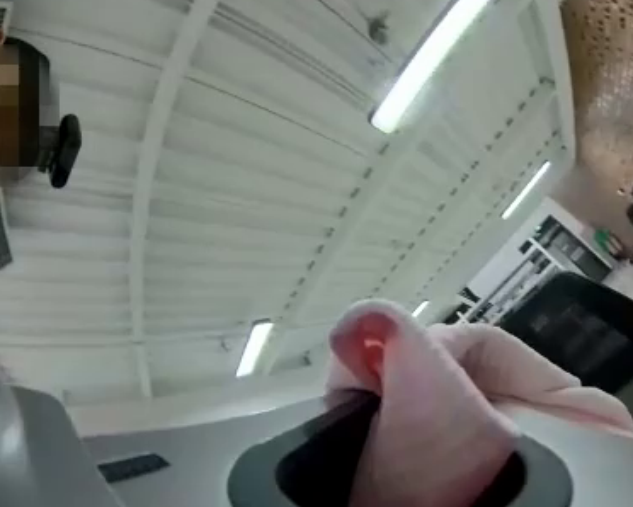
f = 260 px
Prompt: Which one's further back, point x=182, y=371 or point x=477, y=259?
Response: point x=477, y=259

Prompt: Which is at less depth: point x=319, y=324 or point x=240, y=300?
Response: point x=240, y=300

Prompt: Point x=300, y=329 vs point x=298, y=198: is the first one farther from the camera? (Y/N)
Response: Y

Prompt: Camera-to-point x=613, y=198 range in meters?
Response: 2.46 meters

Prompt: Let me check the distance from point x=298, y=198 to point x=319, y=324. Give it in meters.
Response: 2.50 meters

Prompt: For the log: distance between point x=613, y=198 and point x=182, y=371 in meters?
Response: 7.52 meters

